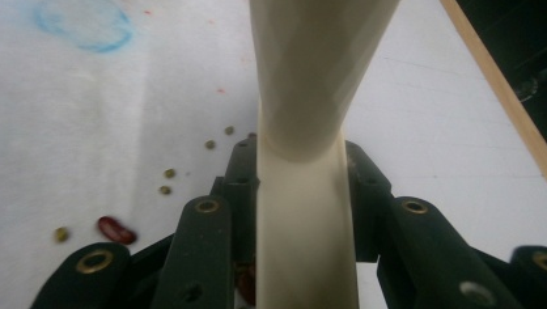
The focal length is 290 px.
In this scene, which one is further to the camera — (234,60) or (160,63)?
(234,60)

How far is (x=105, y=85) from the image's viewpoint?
150 millimetres

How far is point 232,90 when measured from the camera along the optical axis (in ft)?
0.593

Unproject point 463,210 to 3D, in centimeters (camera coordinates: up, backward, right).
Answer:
(-4.2, -21.2, 14.2)

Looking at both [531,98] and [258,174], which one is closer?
[258,174]

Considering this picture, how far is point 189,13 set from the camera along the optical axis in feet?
0.648

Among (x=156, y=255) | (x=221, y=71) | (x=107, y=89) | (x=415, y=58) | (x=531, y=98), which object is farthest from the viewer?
(x=531, y=98)

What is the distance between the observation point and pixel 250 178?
0.083 m

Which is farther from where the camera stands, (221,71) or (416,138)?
(416,138)

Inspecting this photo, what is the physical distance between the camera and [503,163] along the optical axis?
262 mm

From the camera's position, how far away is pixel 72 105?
0.456 ft

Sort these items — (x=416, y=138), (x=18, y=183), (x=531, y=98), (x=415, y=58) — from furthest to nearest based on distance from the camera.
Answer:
1. (x=531, y=98)
2. (x=415, y=58)
3. (x=416, y=138)
4. (x=18, y=183)

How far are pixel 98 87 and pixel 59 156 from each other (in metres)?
0.043

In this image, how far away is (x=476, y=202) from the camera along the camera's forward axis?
0.222 m

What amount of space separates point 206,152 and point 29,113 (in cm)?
8.2

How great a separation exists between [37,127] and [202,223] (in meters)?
0.114

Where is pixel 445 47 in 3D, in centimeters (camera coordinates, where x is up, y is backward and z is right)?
(12.3, -32.7, 19.8)

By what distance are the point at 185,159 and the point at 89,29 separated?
0.317ft

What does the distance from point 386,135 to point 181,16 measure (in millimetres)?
171

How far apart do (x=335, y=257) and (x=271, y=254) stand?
1.7cm

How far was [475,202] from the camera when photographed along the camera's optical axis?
222 millimetres

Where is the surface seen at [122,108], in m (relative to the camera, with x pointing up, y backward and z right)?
(0.024, -0.148, -0.079)

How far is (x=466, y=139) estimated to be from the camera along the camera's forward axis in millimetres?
257
